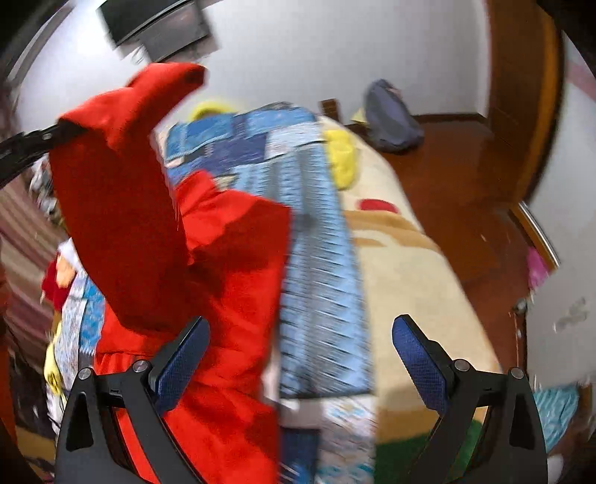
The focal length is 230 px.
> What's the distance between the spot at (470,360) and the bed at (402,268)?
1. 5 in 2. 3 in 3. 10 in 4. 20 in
1.
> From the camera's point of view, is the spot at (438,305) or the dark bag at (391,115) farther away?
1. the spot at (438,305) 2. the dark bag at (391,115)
2.
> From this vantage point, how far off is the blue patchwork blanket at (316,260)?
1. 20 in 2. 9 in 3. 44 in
2.
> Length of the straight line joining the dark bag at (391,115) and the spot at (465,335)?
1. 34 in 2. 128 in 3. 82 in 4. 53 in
4.
